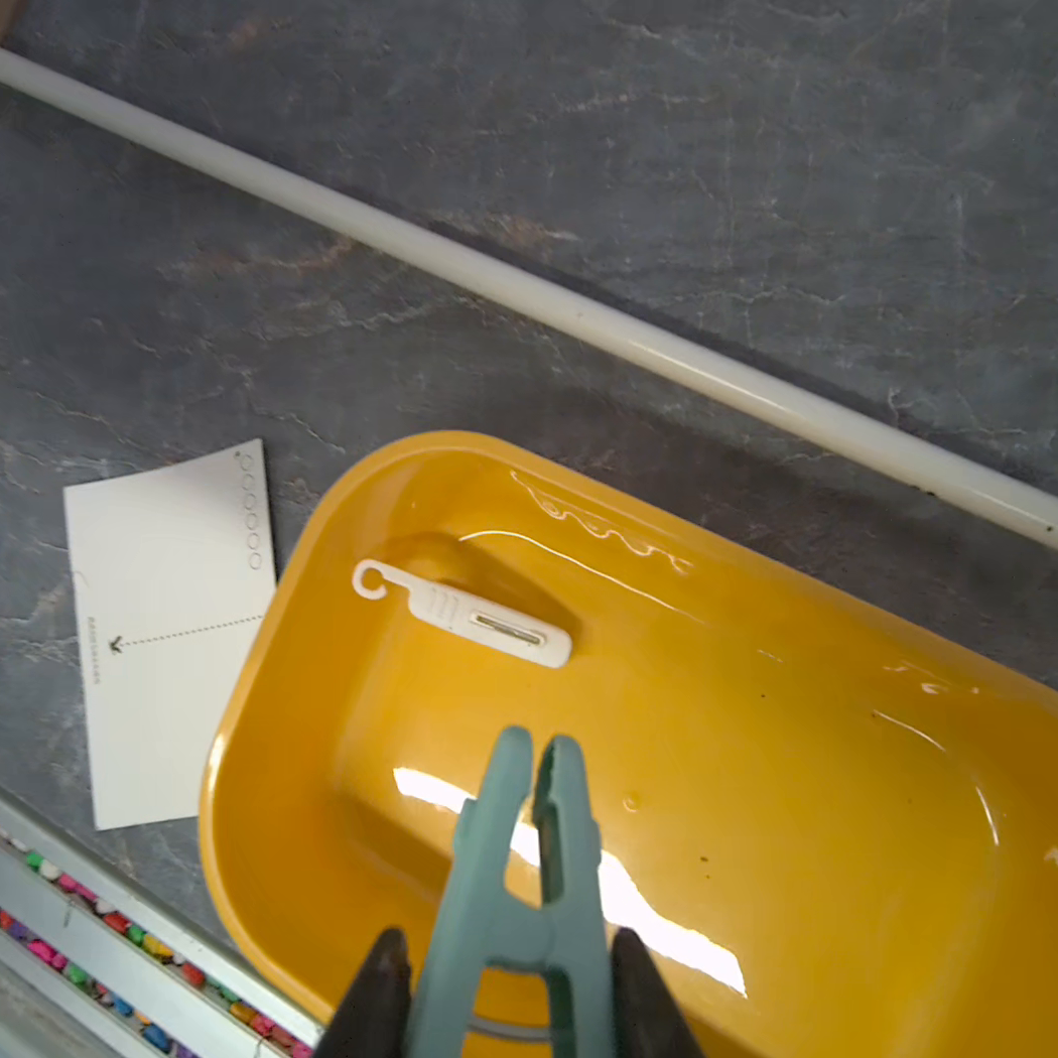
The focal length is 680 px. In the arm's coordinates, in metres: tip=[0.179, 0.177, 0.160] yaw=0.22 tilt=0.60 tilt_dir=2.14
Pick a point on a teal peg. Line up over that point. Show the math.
Teal peg: at (484, 843)
Going straight down, the gripper lands at: (503, 974)
Offset right in the picture ~ -0.001 m
Offset up in the picture ~ 0.018 m
Picture right, in the arm's axes = (cos(yaw), sin(yaw)) = (cos(0.22), sin(0.22)) = (0.976, 0.218)
Picture up, in the arm's axes = (-sin(yaw), cos(yaw)) = (-0.218, 0.976)
Move = offset right * picture right + offset up * picture up = -0.001 * (0.976, 0.218) + 0.018 * (-0.218, 0.976) = (-0.005, 0.017) m
Goal = tip + move = (0.179, 0.177) + (-0.005, 0.017) = (0.174, 0.194) m
Distance to move = sqrt((-0.005)**2 + 0.017**2) = 0.018 m
Lined up already (within 0.02 m)? 0.018 < 0.02, so yes
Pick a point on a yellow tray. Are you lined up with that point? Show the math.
Yellow tray: at (207, 818)
Going straight down, the gripper lands at: (503, 974)
Offset right in the picture ~ -0.113 m
Offset up in the picture ~ -0.005 m, after correcting for the viewing angle (in raw pixels, the point is above the landing spot)
Picture right, in the arm's axes = (cos(yaw), sin(yaw)) = (cos(0.22), sin(0.22)) = (0.976, 0.218)
Picture up, in the arm's axes = (-sin(yaw), cos(yaw)) = (-0.218, 0.976)
Move = offset right * picture right + offset up * picture up = -0.113 * (0.976, 0.218) + (-0.005) * (-0.218, 0.976) = (-0.109, -0.030) m
Goal = tip + move = (0.179, 0.177) + (-0.109, -0.030) = (0.070, 0.147) m
Distance to move = sqrt((-0.109)**2 + (-0.030)**2) = 0.113 m
Lined up (within 0.02 m)? 0.113 >= 0.02, so no
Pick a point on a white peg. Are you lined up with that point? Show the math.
White peg: at (471, 619)
Going straight down, the gripper lands at: (503, 974)
Offset right in the picture ~ -0.041 m
Offset up in the picture ~ 0.054 m
Picture right, in the arm's axes = (cos(yaw), sin(yaw)) = (cos(0.22), sin(0.22)) = (0.976, 0.218)
Picture up, in the arm's axes = (-sin(yaw), cos(yaw)) = (-0.218, 0.976)
Move = offset right * picture right + offset up * picture up = -0.041 * (0.976, 0.218) + 0.054 * (-0.218, 0.976) = (-0.052, 0.044) m
Goal = tip + move = (0.179, 0.177) + (-0.052, 0.044) = (0.127, 0.221) m
Distance to move = sqrt((-0.052)**2 + 0.044**2) = 0.068 m
Lined up (within 0.02 m)? 0.068 >= 0.02, so no
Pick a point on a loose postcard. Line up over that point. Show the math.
Loose postcard: at (165, 638)
Going straight down, the gripper lands at: (503, 974)
Offset right in the picture ~ -0.183 m
Offset up in the picture ~ 0.049 m
Picture right, in the arm's axes = (cos(yaw), sin(yaw)) = (cos(0.22), sin(0.22)) = (0.976, 0.218)
Picture up, in the arm's axes = (-sin(yaw), cos(yaw)) = (-0.218, 0.976)
Move = offset right * picture right + offset up * picture up = -0.183 * (0.976, 0.218) + 0.049 * (-0.218, 0.976) = (-0.189, 0.008) m
Goal = tip + move = (0.179, 0.177) + (-0.189, 0.008) = (-0.010, 0.185) m
Distance to move = sqrt((-0.189)**2 + 0.008**2) = 0.189 m
Lined up already (within 0.02 m)? 0.189 >= 0.02, so no
